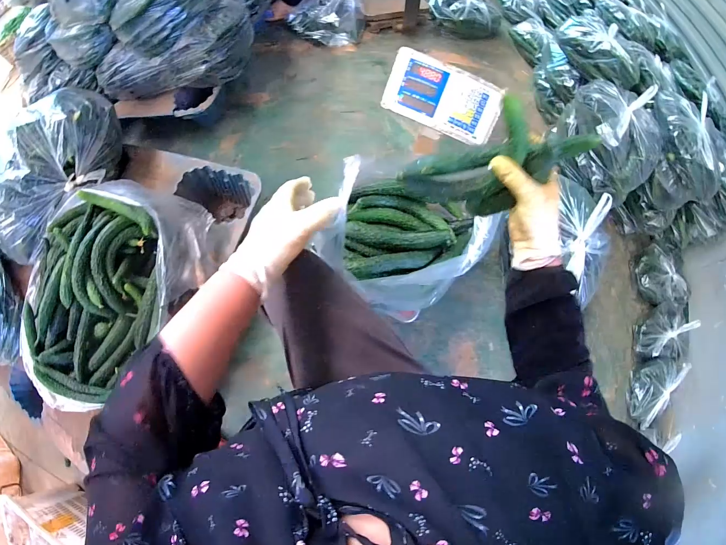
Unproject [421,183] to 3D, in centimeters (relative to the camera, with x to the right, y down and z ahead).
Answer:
(7.4, -11.1, 40.6)

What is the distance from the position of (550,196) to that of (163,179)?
0.899 m

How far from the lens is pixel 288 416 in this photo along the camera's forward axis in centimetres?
24.1

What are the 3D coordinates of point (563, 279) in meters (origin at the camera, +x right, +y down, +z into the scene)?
(0.232, 0.007, 0.336)

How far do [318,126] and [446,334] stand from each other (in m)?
0.751

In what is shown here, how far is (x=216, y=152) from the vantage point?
979 millimetres

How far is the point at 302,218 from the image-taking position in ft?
1.123

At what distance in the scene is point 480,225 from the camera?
1.942ft

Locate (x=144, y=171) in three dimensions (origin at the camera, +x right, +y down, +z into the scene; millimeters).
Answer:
(-621, -298, 783)

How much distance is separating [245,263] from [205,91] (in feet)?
2.843

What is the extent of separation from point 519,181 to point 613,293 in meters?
0.988

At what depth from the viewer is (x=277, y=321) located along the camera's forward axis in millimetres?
446

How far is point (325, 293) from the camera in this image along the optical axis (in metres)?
0.456

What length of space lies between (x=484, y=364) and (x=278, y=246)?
74.1cm

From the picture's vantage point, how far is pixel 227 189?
33.79 inches

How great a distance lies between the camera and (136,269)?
2.226 ft

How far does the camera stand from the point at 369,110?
1.030m
